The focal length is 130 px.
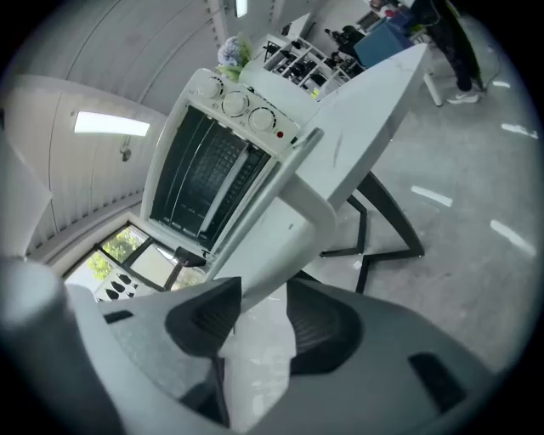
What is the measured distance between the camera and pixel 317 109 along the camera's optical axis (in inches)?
10.90

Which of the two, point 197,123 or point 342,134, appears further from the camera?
point 197,123

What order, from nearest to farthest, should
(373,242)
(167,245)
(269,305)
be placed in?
(373,242) < (269,305) < (167,245)

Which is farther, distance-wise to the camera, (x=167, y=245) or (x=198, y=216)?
(x=167, y=245)

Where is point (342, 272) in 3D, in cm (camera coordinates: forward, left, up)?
(75.0, -50.3, -36.9)

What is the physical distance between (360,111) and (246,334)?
1.738m

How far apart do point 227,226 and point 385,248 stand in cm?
84.1

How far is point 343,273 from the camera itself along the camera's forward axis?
2.402 ft

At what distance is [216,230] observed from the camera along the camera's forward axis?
0.372 meters

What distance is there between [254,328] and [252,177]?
1458 millimetres

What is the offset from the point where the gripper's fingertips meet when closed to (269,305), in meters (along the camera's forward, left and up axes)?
(0.992, -0.029, -0.799)

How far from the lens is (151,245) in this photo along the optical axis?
211.8cm

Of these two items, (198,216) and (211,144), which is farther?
(198,216)

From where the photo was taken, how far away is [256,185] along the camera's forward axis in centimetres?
27.8

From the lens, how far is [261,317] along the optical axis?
3.565 ft

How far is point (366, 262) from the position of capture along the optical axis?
2.004 feet

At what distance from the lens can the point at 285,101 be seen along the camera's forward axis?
0.898ft

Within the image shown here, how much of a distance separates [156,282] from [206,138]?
262.5 cm

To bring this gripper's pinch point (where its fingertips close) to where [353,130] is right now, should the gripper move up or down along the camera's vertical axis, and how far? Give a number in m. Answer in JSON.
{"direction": "up", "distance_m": 0.137}

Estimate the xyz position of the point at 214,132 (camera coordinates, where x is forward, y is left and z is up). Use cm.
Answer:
(24.8, 11.8, 19.3)

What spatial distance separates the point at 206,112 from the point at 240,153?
11.2cm

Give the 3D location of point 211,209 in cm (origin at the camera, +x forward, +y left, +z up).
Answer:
(33.7, 15.3, 2.1)

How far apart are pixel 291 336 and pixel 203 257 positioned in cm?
92.1

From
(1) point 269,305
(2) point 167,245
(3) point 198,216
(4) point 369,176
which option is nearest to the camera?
(4) point 369,176

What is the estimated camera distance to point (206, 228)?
1.194 feet

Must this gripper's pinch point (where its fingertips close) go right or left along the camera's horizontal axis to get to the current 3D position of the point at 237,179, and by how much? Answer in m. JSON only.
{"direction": "left", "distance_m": 0.065}

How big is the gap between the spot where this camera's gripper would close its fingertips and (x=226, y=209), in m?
0.269
